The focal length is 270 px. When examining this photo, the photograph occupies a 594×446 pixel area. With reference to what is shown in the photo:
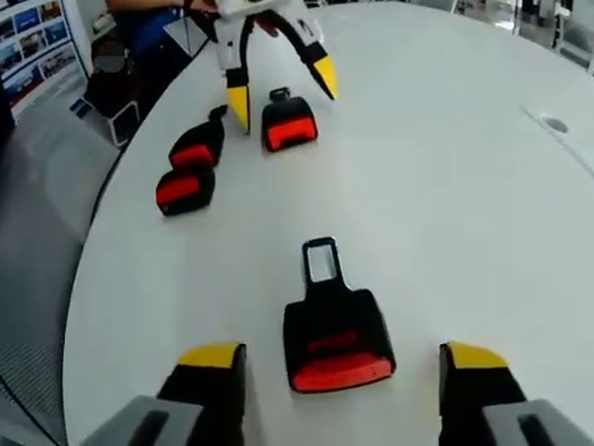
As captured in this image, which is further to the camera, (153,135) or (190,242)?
(153,135)

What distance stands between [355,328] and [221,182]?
0.609 ft

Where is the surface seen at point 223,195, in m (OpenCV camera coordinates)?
(-0.066, -0.024, 0.232)

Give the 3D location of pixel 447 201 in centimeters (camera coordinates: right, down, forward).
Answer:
(10.8, -1.6, 17.3)

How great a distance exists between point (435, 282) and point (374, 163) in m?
0.114

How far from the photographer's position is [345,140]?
0.796ft

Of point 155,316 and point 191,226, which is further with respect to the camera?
point 191,226

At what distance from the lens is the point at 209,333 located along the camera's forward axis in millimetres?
153

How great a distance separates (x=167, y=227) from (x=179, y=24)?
1.212 meters

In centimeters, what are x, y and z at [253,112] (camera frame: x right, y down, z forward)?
(-5.9, -14.3, 32.7)

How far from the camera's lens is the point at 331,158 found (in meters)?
0.230

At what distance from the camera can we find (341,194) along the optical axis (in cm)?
20.0

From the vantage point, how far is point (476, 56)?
1.201 ft

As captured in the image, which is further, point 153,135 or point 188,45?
point 188,45

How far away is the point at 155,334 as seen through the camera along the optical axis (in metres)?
0.160

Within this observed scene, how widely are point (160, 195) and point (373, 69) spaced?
34.5 cm

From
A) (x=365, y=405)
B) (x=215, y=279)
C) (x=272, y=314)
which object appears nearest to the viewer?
(x=365, y=405)

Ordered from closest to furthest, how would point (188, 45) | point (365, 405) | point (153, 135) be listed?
point (365, 405)
point (153, 135)
point (188, 45)

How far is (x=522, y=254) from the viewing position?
131mm

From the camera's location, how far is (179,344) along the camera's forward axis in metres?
0.152

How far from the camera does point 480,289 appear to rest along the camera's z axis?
0.419ft

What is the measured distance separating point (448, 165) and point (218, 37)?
10.17 inches

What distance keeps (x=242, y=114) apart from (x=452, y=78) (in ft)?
0.990
